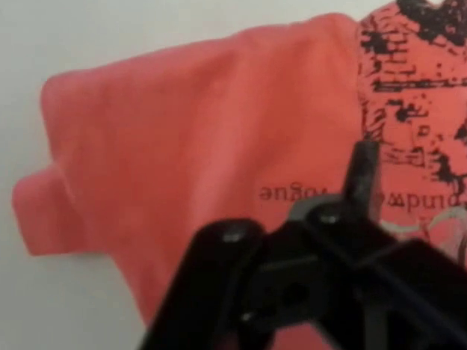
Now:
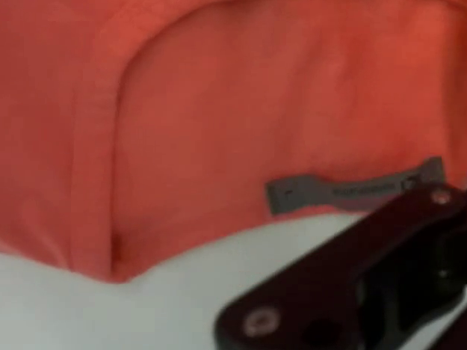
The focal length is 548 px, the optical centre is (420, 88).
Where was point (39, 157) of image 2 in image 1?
out of view
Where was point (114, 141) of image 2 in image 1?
out of view
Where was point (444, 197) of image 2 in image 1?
on the gripper
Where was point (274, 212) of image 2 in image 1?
out of view
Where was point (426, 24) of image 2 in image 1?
out of view
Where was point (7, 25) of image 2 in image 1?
out of view
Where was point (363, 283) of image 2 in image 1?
on the gripper
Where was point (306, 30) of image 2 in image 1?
out of view
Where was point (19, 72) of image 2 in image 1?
out of view
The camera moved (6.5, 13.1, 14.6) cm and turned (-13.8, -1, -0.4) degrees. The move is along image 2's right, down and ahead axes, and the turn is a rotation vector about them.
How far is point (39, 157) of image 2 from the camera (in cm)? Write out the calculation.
Same point in image 1: out of view, so can't triangulate
Estimated depth ≈ 18.1 cm
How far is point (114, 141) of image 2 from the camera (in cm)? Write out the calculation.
Same point in image 1: out of view, so can't triangulate
Estimated depth ≈ 18.4 cm
